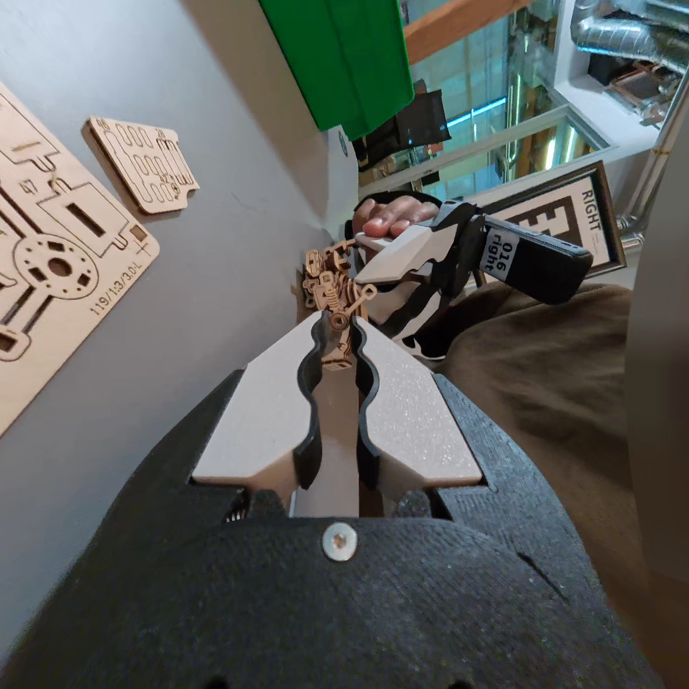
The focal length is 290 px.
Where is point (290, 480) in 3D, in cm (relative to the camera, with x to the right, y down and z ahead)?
(-1.3, 3.2, 6.9)

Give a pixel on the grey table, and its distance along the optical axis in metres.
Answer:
[186,298], 0.109 metres

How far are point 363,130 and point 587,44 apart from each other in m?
4.03

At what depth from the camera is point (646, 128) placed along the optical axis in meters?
2.36

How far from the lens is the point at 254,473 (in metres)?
0.07

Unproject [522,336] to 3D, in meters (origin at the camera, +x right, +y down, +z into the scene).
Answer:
(0.210, -0.009, 0.340)

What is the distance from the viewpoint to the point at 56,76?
82 millimetres

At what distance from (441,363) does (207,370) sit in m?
0.30

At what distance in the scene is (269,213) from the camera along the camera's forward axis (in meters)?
0.18

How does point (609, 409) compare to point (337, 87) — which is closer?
point (609, 409)

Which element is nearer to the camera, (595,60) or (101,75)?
(101,75)

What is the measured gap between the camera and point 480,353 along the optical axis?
345mm

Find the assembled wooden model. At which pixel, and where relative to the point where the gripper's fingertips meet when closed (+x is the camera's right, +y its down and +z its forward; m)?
(326, 270), offset (-0.012, -0.036, 0.046)

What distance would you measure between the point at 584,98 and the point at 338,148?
4070 millimetres

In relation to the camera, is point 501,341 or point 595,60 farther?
point 595,60

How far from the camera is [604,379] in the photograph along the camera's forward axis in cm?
26.6

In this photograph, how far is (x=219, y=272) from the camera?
129 mm

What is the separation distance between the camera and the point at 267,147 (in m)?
0.20

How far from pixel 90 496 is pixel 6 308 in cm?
4.7
